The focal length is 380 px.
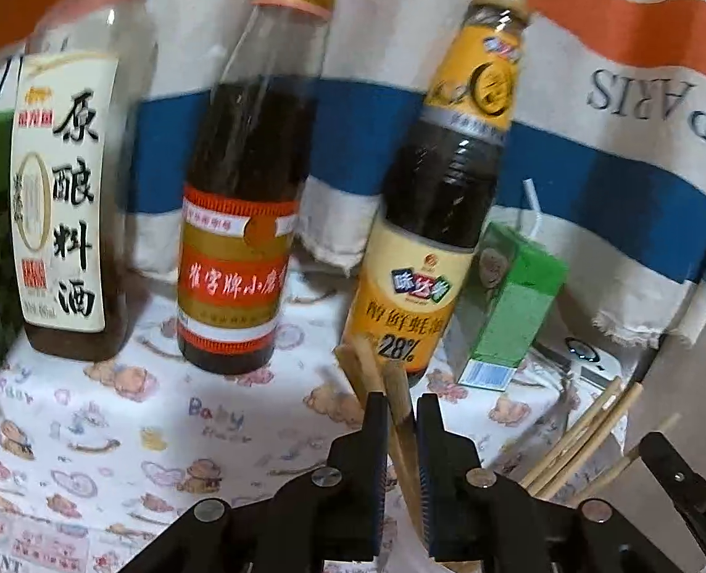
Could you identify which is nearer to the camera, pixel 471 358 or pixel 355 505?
pixel 355 505

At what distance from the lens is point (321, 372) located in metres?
0.233

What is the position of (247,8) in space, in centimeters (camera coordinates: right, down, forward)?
(-5.6, -13.5, 14.3)

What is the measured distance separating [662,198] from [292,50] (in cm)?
22.9

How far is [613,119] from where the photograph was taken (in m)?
0.219

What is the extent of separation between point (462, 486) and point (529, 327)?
0.188m

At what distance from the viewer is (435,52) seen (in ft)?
0.558

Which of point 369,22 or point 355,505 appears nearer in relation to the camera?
point 355,505

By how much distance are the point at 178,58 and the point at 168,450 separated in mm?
208

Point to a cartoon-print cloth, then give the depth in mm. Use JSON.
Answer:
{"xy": [91, 449], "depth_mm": 170}

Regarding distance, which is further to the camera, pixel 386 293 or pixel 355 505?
pixel 386 293

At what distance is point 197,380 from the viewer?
19.6cm

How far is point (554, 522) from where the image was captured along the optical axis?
60 mm

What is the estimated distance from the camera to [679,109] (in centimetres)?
15.3

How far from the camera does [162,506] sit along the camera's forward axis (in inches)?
8.11

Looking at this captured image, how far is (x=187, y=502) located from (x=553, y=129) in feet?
1.204

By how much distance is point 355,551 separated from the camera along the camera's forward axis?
0.064m

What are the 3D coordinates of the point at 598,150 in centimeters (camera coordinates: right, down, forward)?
(18.6, -11.0, 23.5)
